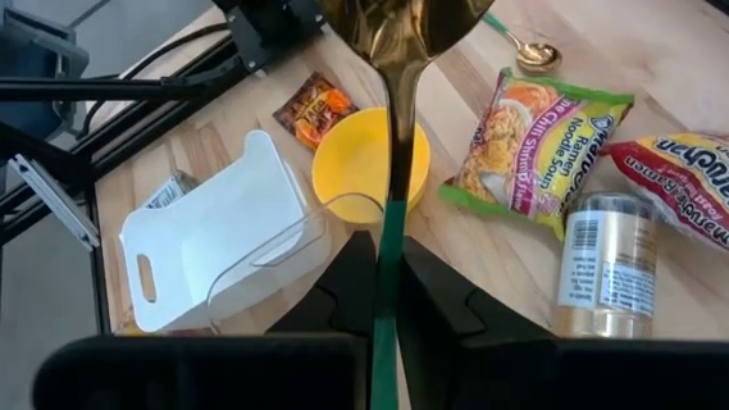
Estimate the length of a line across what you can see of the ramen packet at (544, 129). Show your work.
Physical size ≈ 13.2 cm
Edge pixels: (501, 212), (568, 84)
Size in pixels = √((568 − 501)² + (212 − 84)²) = 144 px
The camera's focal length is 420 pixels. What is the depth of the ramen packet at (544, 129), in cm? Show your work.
Distance = focal length × physical size ÷ size in pixels = 420 × 13.2 ÷ 144 = 38.5 cm
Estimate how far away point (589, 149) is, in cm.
33.3
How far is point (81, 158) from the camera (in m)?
0.604
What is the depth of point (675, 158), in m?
0.296
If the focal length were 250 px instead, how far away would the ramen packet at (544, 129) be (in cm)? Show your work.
Distance = focal length × physical size ÷ size in pixels = 250 × 13.2 ÷ 144 = 22.9 cm
